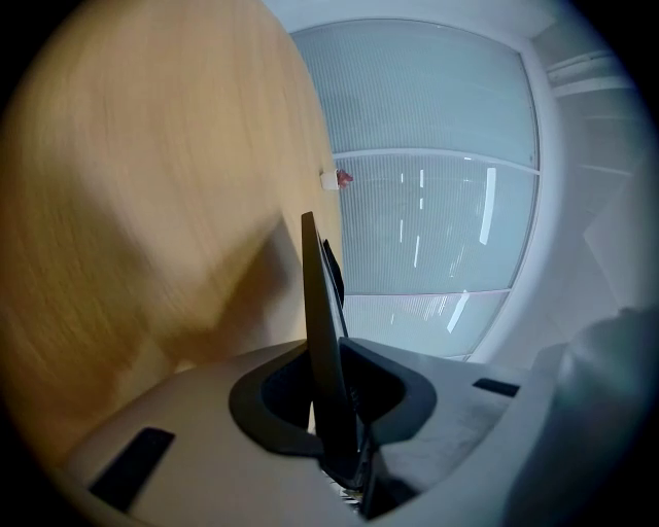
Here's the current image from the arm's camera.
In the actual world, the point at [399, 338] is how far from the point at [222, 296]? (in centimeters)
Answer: Approximately 180.5 cm
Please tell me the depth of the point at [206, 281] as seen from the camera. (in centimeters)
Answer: Approximately 9.2 cm
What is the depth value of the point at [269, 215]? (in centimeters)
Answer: Approximately 17.2 cm
